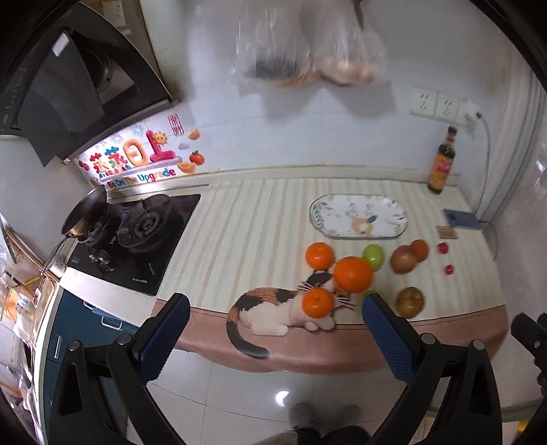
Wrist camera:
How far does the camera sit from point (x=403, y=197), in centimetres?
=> 57.7
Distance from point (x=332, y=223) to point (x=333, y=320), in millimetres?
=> 258
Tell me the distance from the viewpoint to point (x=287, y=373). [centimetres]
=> 94.3
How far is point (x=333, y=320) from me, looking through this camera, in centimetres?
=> 39.4
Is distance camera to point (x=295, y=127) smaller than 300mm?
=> nope
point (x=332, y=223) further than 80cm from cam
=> nope
